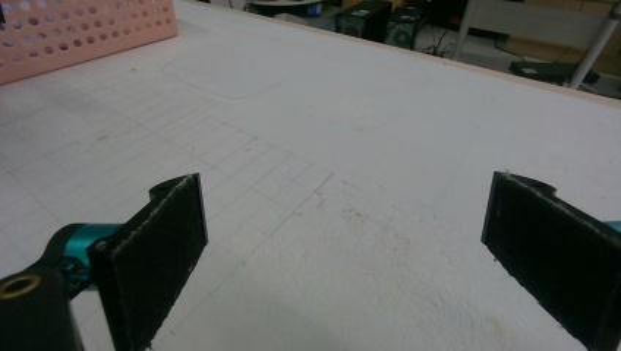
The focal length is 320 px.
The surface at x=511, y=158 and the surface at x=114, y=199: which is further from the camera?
surface at x=511, y=158
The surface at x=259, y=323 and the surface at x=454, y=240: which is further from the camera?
surface at x=454, y=240
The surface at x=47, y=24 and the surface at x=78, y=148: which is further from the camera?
surface at x=47, y=24
